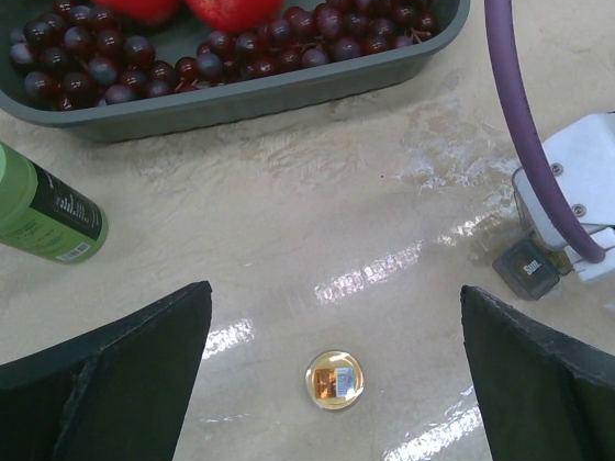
The green bottle: how far in front of the fingers, along the direction the hand points (inches)? 3.4 inches.
Give the along-axis distance from the fingertip plane to the fruit tray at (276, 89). (in inches) 7.3 inches ahead.
What left-right shift would put the TCP in line with the fruit tray (inches)? Estimate: 1.9 inches to the left.
